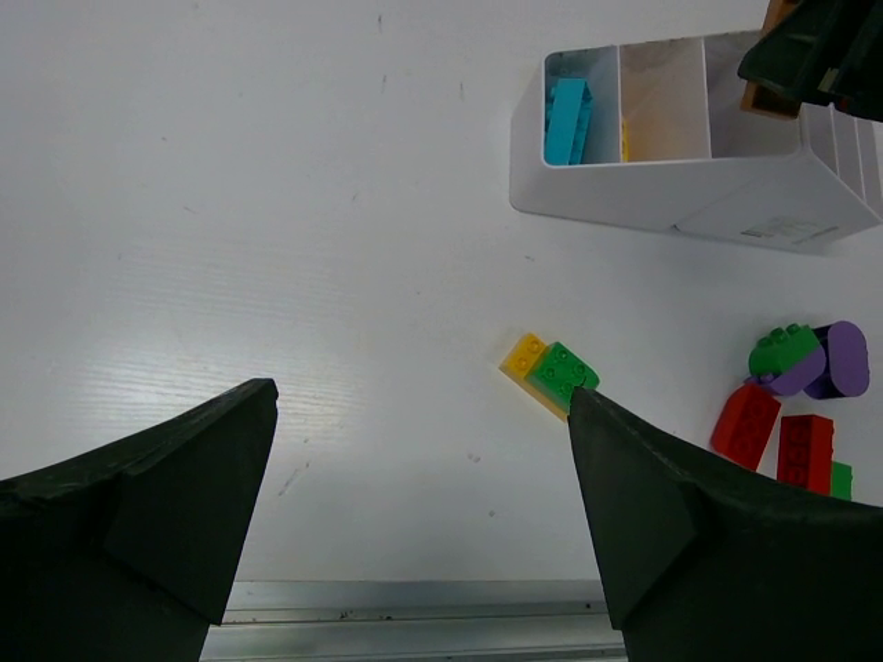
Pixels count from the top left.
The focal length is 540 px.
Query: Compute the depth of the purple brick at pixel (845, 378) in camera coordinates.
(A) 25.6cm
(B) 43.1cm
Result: B
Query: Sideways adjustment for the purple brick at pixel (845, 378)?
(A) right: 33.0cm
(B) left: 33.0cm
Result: A
